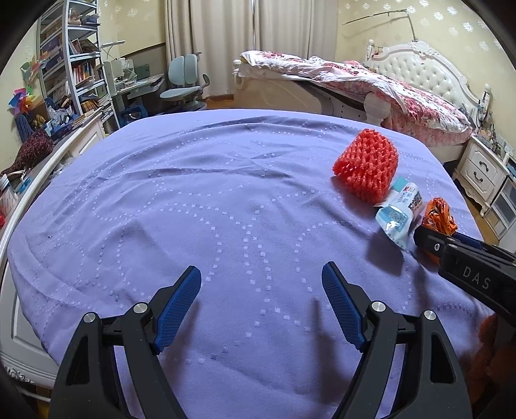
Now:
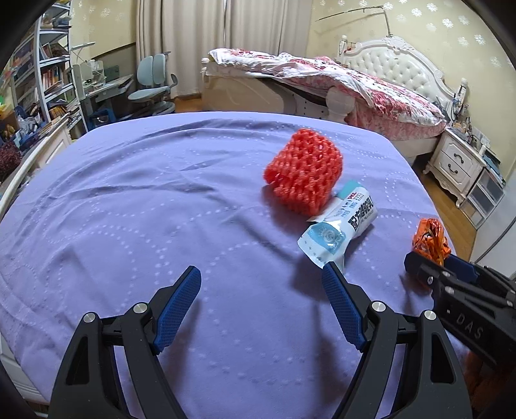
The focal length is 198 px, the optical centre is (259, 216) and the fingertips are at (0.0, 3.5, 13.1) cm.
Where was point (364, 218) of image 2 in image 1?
[416, 207]
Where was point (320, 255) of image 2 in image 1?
[390, 232]
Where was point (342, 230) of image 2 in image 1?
[405, 213]
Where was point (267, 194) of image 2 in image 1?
[336, 183]
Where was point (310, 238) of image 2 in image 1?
[381, 218]
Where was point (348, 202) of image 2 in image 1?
[405, 193]
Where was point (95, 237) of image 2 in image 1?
[166, 214]
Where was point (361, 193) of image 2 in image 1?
[412, 186]
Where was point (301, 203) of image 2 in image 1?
[369, 191]
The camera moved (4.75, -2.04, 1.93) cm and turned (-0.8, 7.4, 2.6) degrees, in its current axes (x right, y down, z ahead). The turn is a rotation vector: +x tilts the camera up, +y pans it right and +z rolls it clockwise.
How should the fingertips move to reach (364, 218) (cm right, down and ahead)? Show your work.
Match in image 1: (416, 207)
Lens distortion: too large to triangulate
Estimated depth ≈ 14.6 cm
Right of the camera ≈ 8.6 cm
Down from the camera ≈ 0.1 cm
From the fingertips = (right, down, depth) − fingertips = (8.6, 0.1, 14.6) − (0.0, 3.5, 13.1) = (8.6, -3.4, 1.5) cm
Between the fingers? no
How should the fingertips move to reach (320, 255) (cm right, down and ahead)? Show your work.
Match in image 1: (390, 232)
Lens distortion: too large to triangulate
Estimated depth ≈ 12.1 cm
Right of the camera ≈ 3.9 cm
Down from the camera ≈ 2.5 cm
From the fingertips = (right, down, depth) − fingertips = (3.9, 2.5, 12.1) − (0.0, 3.5, 13.1) = (3.9, -1.0, -1.0) cm
Between the fingers? maybe
